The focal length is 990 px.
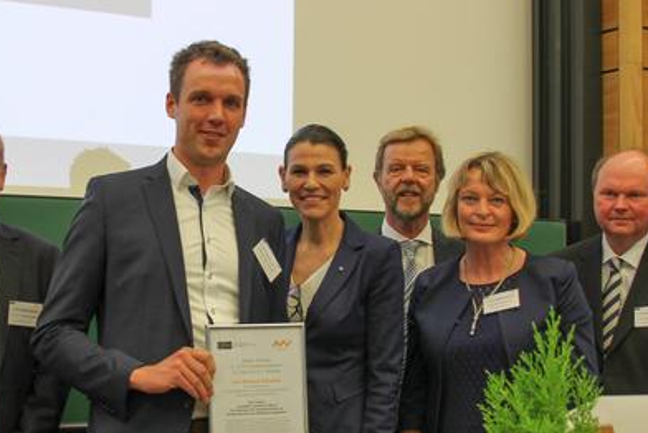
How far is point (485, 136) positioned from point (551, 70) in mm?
443

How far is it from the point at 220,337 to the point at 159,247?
0.25m

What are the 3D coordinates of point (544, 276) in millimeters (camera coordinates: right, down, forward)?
(580, 161, 2669)

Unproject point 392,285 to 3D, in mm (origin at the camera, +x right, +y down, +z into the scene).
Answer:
(180, 183, 2645)

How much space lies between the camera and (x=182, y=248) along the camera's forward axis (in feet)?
7.22

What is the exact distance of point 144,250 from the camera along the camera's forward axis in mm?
2159

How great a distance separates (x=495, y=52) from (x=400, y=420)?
2614 mm

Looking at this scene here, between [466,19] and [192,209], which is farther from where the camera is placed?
[466,19]

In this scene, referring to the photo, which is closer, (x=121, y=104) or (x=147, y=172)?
(x=147, y=172)

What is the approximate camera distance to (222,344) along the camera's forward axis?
6.89 feet

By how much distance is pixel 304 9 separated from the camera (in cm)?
429

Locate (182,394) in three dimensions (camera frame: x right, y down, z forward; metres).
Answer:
(-0.30, 0.38, 2.10)

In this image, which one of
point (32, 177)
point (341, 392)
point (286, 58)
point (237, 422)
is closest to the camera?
point (237, 422)

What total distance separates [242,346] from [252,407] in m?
0.14

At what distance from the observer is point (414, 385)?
273 centimetres

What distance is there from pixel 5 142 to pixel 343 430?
1707mm

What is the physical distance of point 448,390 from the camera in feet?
8.60

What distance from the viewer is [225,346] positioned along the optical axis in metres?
2.10

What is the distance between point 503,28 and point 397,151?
6.69 feet

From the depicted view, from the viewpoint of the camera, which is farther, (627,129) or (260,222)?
(627,129)

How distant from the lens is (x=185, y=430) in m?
2.08

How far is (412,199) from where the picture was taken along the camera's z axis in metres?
3.10

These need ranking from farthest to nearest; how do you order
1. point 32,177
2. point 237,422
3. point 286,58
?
point 286,58, point 32,177, point 237,422
